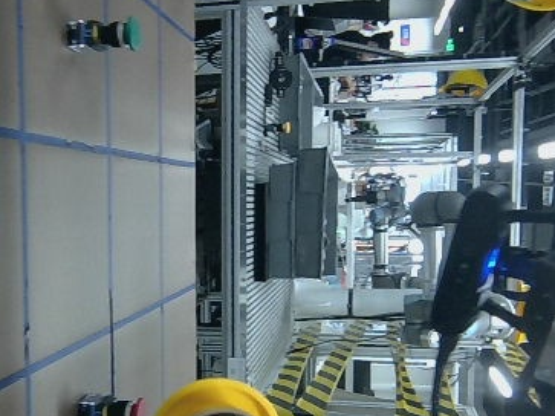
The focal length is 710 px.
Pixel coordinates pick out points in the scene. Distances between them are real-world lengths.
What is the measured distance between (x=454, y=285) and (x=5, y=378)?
46.2cm

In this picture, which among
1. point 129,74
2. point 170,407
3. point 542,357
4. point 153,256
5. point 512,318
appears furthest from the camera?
point 153,256

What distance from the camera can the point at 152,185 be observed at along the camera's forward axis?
1.13m

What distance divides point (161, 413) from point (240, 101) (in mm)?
1927

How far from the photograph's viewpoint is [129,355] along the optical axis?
1010mm

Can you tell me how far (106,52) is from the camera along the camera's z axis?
0.94m

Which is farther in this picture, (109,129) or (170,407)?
(109,129)

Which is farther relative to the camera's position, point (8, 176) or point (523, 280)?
point (8, 176)

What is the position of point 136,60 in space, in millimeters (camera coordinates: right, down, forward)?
(-210, -220, 1063)

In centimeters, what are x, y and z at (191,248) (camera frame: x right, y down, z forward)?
(-16.8, 7.9, 138.4)

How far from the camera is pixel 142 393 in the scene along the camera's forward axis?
107.4 centimetres

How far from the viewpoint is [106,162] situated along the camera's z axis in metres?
0.93

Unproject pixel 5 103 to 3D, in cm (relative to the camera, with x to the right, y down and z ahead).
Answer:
(-26.0, -10.1, 66.6)

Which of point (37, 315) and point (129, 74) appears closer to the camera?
point (37, 315)

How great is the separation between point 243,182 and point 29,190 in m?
1.39

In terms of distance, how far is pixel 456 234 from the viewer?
0.39m

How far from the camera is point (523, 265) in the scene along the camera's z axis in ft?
1.18

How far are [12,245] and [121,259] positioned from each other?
1.033ft

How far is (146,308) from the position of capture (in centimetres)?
109.4

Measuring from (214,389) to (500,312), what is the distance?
0.646 ft

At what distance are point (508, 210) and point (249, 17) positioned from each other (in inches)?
74.18

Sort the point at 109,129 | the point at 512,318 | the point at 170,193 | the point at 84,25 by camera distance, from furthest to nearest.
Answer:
the point at 170,193
the point at 109,129
the point at 84,25
the point at 512,318

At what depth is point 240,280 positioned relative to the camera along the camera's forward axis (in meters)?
2.06
